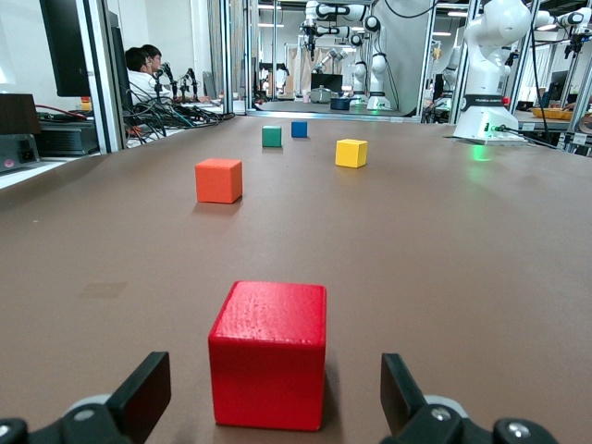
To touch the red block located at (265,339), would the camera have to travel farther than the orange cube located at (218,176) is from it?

no

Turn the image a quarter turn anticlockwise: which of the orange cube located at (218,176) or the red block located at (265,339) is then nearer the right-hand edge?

the red block

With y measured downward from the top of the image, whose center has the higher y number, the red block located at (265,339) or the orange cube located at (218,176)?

the red block

